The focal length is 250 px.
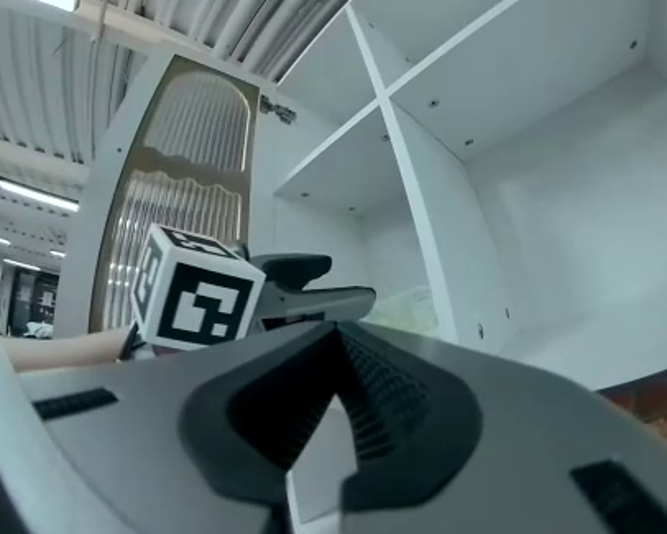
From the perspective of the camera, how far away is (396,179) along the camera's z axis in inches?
17.77

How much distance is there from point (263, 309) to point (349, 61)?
1.929ft

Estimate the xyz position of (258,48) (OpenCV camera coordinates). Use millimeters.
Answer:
(-369, -1006, 854)

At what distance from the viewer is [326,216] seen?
530 millimetres

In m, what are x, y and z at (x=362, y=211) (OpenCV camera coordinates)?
(0.068, -0.130, 0.573)

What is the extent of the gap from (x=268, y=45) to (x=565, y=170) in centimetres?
124.4

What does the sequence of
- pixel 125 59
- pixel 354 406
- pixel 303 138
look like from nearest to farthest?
pixel 354 406 < pixel 303 138 < pixel 125 59

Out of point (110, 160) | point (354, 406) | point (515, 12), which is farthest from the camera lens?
point (110, 160)

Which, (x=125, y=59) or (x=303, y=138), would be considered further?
(x=125, y=59)

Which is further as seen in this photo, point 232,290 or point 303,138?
point 303,138

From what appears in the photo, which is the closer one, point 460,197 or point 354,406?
point 354,406

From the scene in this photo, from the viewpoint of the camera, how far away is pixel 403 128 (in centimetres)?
24.3

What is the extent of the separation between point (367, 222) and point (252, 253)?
291 mm

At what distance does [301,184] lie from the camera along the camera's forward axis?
439mm

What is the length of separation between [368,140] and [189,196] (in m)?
0.295

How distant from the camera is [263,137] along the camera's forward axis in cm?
46.5

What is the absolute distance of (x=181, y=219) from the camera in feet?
1.110

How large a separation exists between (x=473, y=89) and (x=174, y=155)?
1.535 feet

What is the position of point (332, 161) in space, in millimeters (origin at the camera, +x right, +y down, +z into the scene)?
(-2, -170, 379)

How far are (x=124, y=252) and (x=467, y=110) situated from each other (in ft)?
1.693

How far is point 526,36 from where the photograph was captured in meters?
0.157

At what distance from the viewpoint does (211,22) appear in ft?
3.013

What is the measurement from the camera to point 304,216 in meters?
0.490
